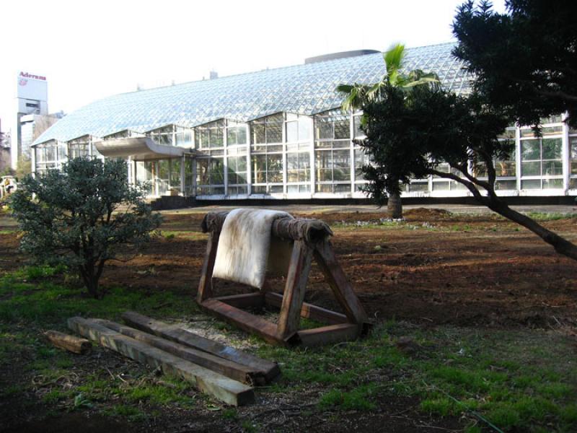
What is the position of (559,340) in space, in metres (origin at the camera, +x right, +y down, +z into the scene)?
(2.53, 1.16, 5.07)

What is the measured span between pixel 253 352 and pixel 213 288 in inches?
81.9

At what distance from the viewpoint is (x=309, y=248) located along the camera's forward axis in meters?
5.09

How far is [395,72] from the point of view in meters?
18.4

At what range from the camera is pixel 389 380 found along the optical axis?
4.23 metres

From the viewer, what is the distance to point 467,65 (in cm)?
501

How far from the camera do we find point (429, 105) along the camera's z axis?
4430 mm

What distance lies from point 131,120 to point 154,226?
3564 cm

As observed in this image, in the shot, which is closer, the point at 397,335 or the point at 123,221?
the point at 397,335

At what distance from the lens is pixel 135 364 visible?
15.6 ft

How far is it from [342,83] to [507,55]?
98.2 feet

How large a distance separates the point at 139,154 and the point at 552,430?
35.4 metres

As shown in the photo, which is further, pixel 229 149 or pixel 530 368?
pixel 229 149

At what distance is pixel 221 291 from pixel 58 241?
2.32 metres

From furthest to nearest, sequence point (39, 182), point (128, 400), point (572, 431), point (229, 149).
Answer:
point (229, 149)
point (39, 182)
point (128, 400)
point (572, 431)

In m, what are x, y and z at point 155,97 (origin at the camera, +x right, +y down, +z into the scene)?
(-10.89, -9.71, 44.41)

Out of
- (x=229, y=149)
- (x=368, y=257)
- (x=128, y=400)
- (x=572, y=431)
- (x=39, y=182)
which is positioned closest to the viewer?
(x=572, y=431)

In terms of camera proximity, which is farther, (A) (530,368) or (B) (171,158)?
(B) (171,158)

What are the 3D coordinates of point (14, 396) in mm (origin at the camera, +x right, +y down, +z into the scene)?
(-2075, 1361, 4102)

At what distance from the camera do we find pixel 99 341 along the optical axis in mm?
5367

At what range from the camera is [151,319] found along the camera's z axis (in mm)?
5879

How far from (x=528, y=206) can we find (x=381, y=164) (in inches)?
938

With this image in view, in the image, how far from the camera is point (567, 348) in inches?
190
